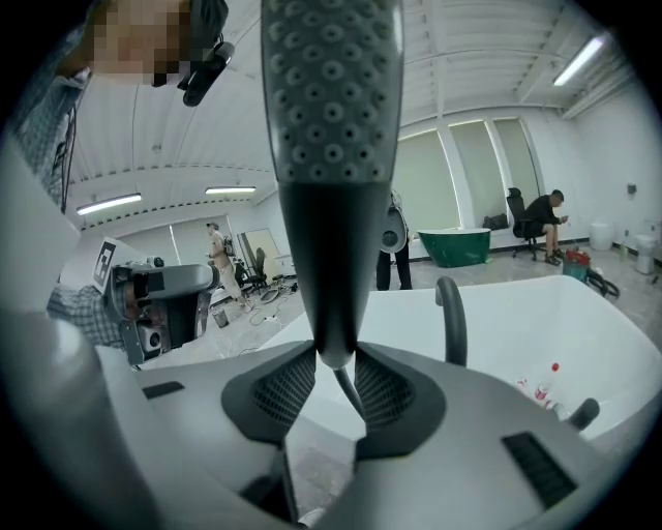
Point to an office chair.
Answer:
(516, 205)

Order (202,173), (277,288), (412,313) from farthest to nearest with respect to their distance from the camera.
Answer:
1. (277,288)
2. (202,173)
3. (412,313)

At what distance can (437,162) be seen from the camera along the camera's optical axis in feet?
7.992

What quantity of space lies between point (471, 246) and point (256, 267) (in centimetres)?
467.1

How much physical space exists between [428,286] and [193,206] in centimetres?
604.2

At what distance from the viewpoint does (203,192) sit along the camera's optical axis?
10.137 ft

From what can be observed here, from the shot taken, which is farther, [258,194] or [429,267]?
[258,194]

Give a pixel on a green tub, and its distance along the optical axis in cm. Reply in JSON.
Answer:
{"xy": [455, 248], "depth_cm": 215.6}

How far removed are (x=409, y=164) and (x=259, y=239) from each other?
4604mm

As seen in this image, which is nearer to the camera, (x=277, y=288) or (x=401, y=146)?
(x=401, y=146)

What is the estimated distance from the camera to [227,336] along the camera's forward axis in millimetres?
2026

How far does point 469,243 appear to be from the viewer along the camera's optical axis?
2.015 m

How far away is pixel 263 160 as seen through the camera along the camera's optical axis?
2.871 m

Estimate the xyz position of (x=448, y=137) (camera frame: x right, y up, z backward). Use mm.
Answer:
(2185, 2425, -2082)

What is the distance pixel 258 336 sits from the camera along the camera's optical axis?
1895 millimetres

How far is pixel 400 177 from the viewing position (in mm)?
2917

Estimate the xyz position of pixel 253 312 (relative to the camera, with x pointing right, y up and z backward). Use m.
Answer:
(-1.549, -0.933, -2.752)

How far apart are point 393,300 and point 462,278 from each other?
1767 millimetres

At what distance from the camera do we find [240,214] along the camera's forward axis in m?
4.584
